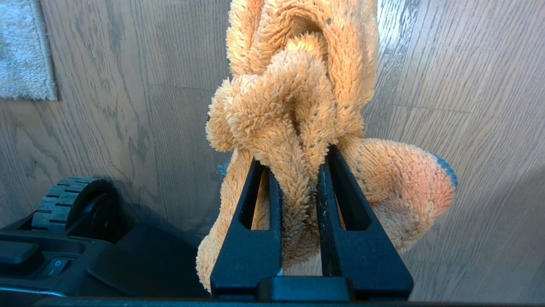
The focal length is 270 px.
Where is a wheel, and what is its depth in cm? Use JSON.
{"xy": [67, 199], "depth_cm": 40.6}
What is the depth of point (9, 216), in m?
0.551
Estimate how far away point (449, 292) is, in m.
0.596
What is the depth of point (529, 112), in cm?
42.8
